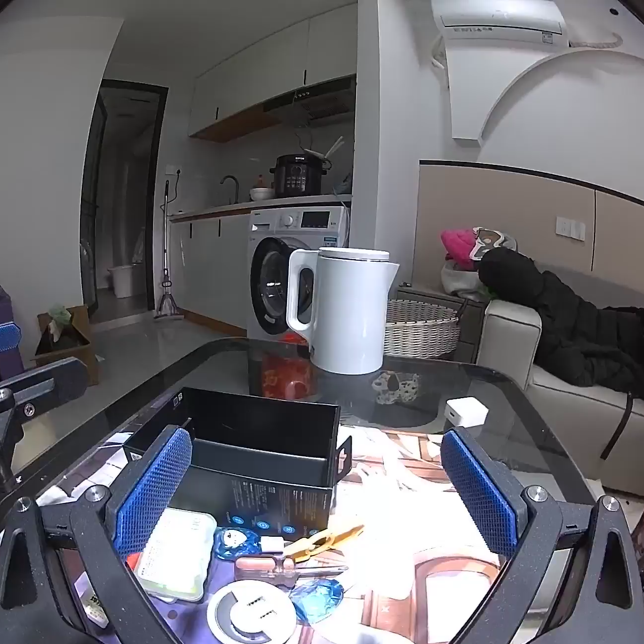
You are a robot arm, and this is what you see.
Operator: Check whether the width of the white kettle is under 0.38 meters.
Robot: yes
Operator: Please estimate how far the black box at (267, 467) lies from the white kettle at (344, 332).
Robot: 0.303 meters
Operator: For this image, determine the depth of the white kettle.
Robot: 0.545 meters
